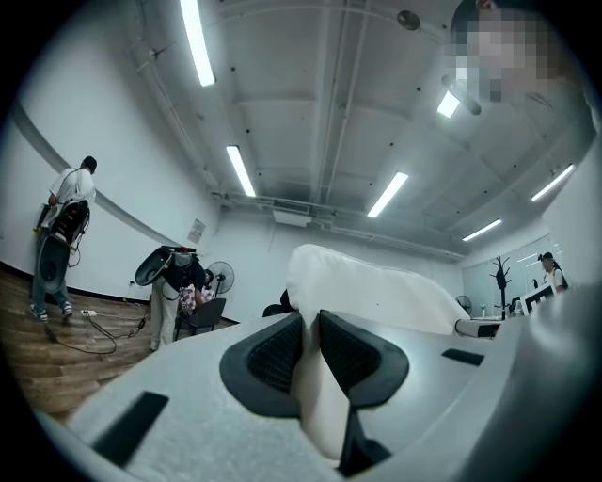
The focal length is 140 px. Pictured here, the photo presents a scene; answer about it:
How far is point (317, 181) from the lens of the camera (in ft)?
9.30

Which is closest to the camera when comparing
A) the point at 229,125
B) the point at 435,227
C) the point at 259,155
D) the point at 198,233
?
the point at 229,125

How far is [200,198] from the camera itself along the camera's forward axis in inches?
116.21

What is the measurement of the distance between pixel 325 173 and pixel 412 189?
6.787 ft

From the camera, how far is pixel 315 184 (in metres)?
2.94

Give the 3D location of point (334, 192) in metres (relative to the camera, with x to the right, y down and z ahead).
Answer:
(0.720, -1.239, 3.427)

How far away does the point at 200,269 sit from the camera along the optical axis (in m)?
1.40

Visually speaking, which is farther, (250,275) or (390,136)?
(250,275)

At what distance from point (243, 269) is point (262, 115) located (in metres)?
3.31

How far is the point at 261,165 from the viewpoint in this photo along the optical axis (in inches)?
108.76

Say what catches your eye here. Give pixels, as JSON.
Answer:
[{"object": "fabric", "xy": [315, 396]}]

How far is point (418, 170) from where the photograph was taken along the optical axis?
2.28 m

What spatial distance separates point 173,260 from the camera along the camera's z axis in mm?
1064

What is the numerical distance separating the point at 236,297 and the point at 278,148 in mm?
3437

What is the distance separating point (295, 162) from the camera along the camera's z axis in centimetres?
262.7

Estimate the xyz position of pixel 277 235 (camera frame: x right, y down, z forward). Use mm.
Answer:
(-766, -163, 3768)

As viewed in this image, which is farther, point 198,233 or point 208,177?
point 198,233

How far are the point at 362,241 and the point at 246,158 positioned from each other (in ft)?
11.17
